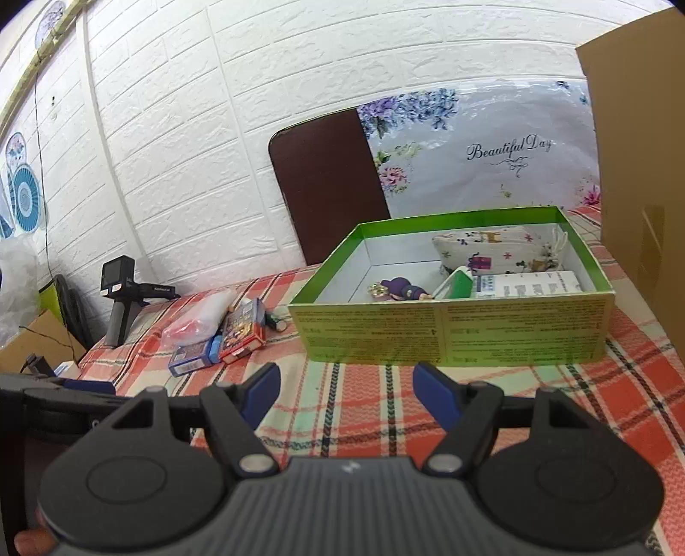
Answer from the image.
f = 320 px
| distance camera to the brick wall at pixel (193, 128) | 0.483 m |
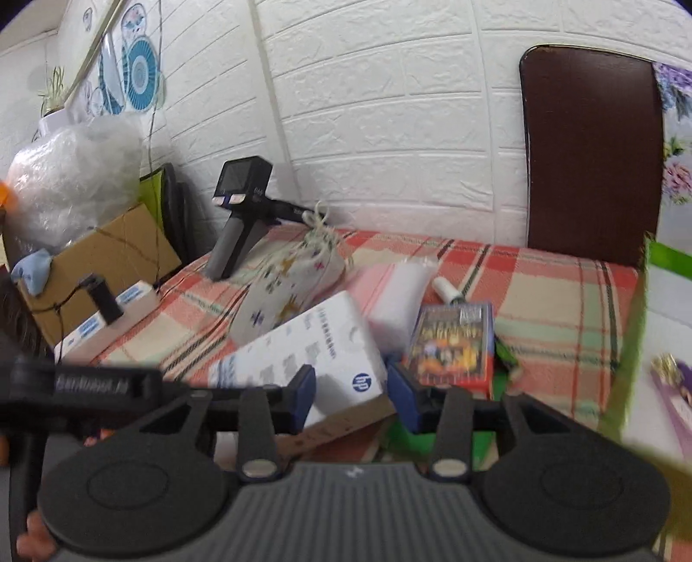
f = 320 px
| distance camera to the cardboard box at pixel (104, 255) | 0.461 m |
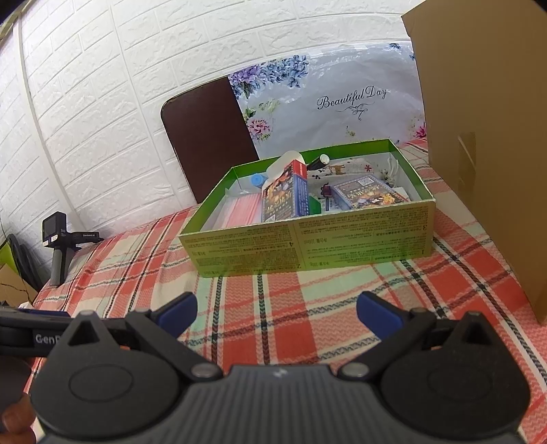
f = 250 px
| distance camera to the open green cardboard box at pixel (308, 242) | 0.248 m |
